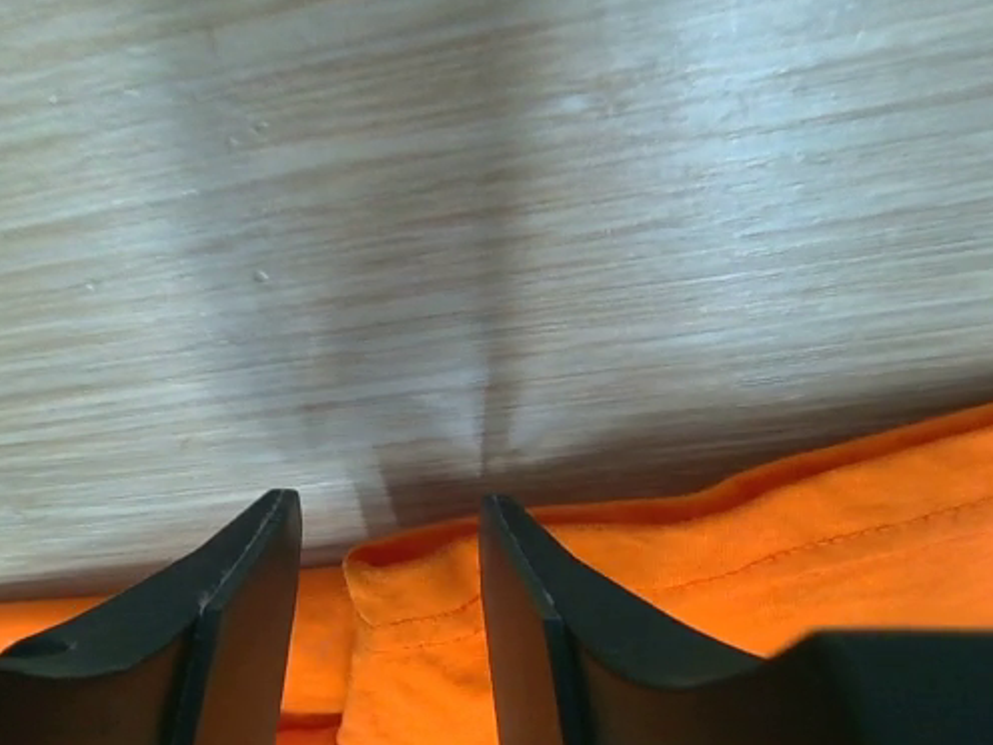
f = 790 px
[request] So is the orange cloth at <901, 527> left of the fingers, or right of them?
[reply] right
